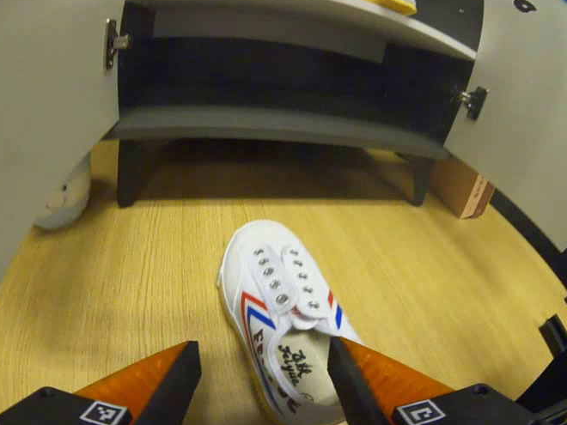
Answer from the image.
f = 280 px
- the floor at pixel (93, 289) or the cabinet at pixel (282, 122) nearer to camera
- the floor
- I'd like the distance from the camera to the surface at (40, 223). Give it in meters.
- 0.215 m
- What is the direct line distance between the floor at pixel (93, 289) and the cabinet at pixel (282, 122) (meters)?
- 0.263 m
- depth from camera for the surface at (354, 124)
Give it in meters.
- 0.317 m
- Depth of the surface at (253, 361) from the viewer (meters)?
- 0.145 m
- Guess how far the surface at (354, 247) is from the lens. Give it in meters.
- 0.295 m
